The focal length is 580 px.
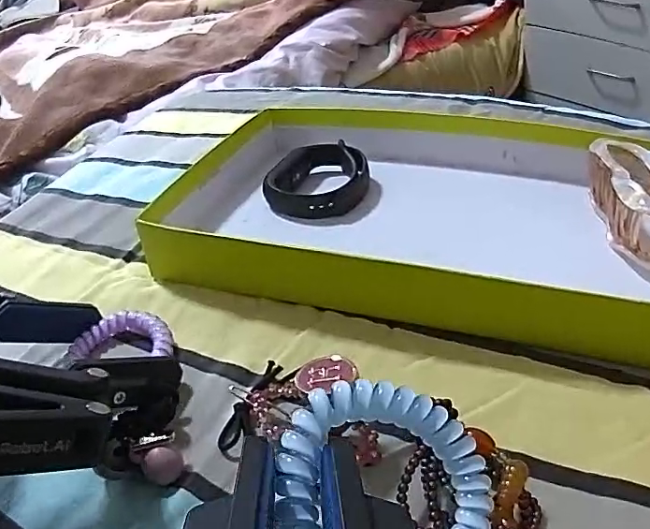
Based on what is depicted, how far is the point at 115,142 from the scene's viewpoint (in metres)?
0.467

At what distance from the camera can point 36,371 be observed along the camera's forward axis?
161mm

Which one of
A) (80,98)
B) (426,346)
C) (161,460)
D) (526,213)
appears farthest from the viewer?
(80,98)

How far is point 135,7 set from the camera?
58.53 inches

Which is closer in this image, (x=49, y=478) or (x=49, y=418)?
(x=49, y=418)

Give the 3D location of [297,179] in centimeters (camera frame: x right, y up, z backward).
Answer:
(-1.6, 5.0, -33.5)

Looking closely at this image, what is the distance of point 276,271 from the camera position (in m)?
0.248

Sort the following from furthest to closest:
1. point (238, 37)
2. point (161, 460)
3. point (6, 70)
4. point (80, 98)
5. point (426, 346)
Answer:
point (6, 70) > point (238, 37) > point (80, 98) > point (426, 346) > point (161, 460)

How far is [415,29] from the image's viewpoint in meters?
1.005

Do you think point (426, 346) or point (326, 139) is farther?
point (326, 139)

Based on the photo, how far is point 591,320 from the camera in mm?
198

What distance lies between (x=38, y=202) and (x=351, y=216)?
24.2 cm

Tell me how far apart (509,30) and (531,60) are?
74 millimetres

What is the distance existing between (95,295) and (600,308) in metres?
0.236

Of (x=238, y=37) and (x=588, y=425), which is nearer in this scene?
(x=588, y=425)

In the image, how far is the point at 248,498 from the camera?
0.093 metres

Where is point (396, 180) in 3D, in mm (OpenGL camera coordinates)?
(42, 50, -336)

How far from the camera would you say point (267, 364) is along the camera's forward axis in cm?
22.5

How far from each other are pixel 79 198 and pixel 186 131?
11.4 cm

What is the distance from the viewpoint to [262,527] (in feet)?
0.288

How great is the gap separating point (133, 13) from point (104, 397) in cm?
156.2

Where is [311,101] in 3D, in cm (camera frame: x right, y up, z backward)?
(-1.0, 13.7, -47.2)

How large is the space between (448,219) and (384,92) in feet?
0.704
